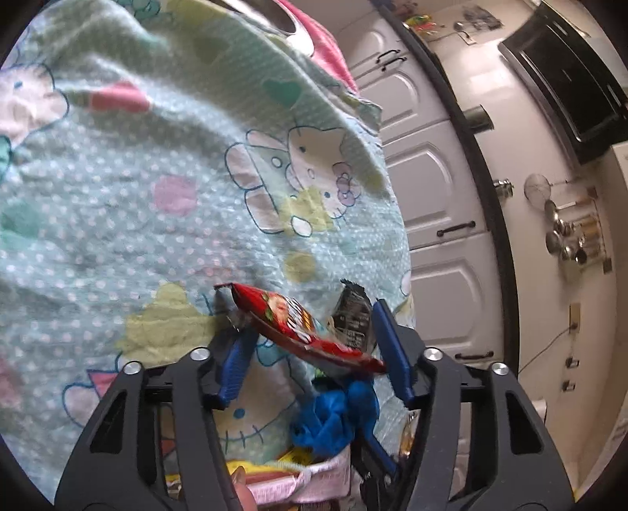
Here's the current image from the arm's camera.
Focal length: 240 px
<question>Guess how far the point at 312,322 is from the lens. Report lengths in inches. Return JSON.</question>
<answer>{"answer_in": 4.2}</answer>
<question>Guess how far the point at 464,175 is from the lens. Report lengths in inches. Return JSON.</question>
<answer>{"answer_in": 24.1}</answer>
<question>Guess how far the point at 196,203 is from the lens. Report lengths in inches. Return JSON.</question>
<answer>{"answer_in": 4.1}</answer>
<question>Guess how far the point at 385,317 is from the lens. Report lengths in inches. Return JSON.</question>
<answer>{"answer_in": 4.1}</answer>
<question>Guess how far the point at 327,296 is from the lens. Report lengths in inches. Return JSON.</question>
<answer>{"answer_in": 6.2}</answer>
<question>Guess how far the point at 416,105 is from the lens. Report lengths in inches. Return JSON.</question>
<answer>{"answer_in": 27.7}</answer>
